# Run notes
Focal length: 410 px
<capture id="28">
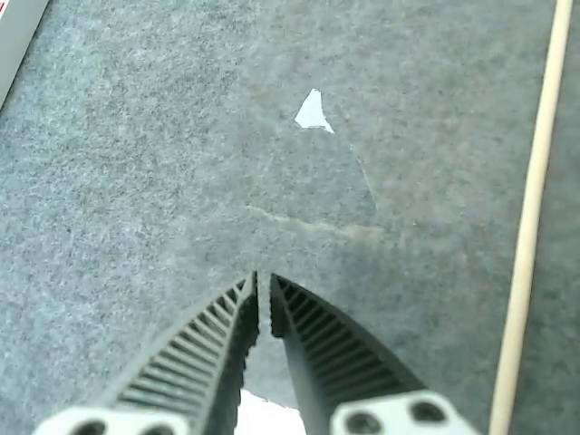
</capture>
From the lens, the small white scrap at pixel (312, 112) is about 190 mm away.
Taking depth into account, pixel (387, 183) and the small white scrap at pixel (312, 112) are 50 mm apart.
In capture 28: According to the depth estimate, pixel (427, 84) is 179 mm from the camera.
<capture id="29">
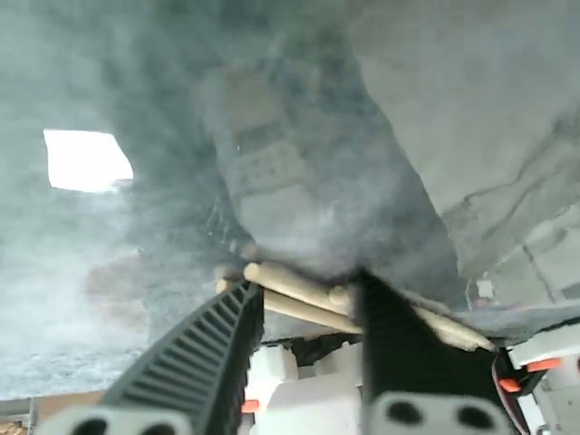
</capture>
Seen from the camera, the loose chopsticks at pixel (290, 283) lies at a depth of 120 mm.
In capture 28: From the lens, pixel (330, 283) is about 168 mm away.
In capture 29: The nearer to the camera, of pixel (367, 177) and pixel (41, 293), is pixel (367, 177).
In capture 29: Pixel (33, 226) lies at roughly 83 mm from the camera.
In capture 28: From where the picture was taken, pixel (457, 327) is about 151 mm away.
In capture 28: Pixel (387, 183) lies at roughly 172 mm from the camera.
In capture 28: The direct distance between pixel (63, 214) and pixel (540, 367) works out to 222 mm.
